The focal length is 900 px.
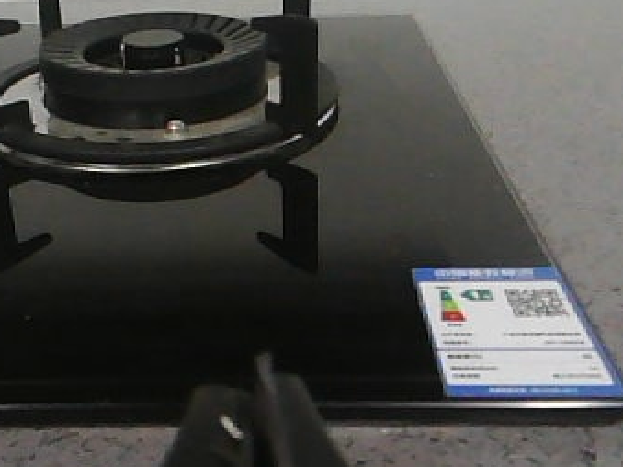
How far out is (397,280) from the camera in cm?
29.3

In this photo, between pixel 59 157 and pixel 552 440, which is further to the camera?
pixel 59 157

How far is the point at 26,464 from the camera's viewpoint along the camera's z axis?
225 millimetres

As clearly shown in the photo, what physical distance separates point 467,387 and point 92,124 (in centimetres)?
22.0

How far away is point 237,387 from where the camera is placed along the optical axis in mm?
245

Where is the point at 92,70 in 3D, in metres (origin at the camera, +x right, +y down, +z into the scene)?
(-0.095, -0.071, 0.387)

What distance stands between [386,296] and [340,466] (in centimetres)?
19.3

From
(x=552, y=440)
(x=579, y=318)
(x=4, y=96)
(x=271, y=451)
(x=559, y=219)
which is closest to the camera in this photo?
(x=271, y=451)

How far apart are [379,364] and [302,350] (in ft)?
0.07

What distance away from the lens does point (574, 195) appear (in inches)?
14.48

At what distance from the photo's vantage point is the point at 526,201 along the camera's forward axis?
0.36 metres

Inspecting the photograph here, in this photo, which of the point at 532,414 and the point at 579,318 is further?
the point at 579,318

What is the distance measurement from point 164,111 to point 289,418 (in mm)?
302

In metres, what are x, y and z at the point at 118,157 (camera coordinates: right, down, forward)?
(-0.079, -0.031, 0.364)

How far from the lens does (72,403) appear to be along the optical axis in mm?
238

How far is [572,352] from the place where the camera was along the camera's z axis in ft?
0.85

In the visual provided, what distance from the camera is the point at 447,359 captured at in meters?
0.26

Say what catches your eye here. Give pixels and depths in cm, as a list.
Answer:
- blue-and-white label [515,330]: 26.7 cm
